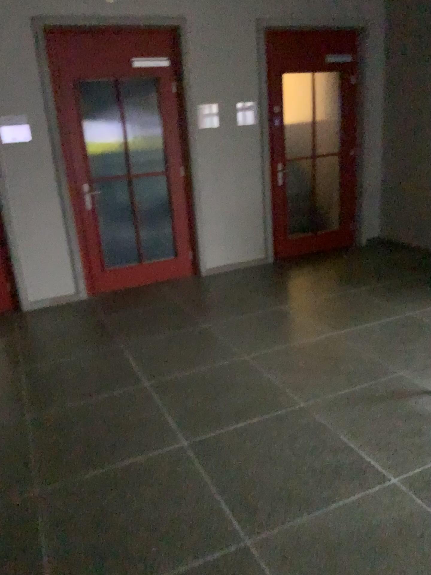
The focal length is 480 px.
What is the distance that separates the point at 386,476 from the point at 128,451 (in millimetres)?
1177

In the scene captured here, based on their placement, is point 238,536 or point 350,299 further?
point 350,299

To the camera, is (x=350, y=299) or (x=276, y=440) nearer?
(x=276, y=440)

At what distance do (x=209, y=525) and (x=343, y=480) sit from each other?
1.96 ft

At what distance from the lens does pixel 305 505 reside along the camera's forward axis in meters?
1.90

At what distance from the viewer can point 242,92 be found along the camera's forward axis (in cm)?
492

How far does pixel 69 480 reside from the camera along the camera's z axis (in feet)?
7.04

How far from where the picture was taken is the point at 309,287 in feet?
14.8

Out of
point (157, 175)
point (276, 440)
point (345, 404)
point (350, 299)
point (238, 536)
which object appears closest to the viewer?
point (238, 536)

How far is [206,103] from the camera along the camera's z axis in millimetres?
4754

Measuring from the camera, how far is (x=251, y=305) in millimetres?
4160

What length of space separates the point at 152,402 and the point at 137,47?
330 centimetres

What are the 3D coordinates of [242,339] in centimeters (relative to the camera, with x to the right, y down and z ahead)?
(20, 42, 351)

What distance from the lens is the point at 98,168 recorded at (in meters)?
4.69

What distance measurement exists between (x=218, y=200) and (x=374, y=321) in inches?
84.0

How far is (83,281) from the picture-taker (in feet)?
15.4

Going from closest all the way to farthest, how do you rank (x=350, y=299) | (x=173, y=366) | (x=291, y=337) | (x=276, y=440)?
(x=276, y=440) → (x=173, y=366) → (x=291, y=337) → (x=350, y=299)

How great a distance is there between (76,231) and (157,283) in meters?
0.94

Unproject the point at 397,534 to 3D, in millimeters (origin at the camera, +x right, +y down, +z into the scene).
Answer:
(665, 921, 1751)

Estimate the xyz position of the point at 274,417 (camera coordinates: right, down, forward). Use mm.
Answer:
(310, 714, 2518)

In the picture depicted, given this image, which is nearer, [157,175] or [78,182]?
[78,182]

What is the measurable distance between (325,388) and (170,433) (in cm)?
93

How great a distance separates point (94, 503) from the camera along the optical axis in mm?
2000
